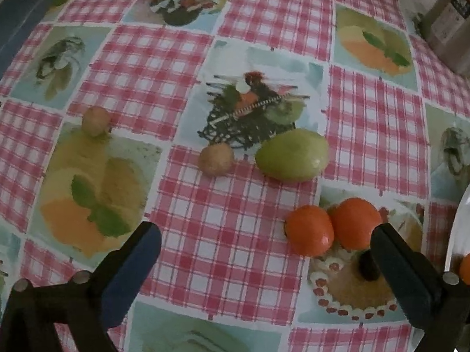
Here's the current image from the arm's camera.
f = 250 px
The green mango-shaped fruit — how wide is it in reality in mm? Use a full sentence.
The green mango-shaped fruit has a width of 37 millimetres.
What's the span of the green mango-shaped fruit along its longest direction in mm? Use a full sentence.
The estimate for the length of the green mango-shaped fruit is 52 millimetres.
Which is farther away in this picture, the green mango-shaped fruit or the pink-checked tablecloth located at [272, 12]? Use a full sentence.
Comparing how far the green mango-shaped fruit and the pink-checked tablecloth are from the camera, the farther is the pink-checked tablecloth.
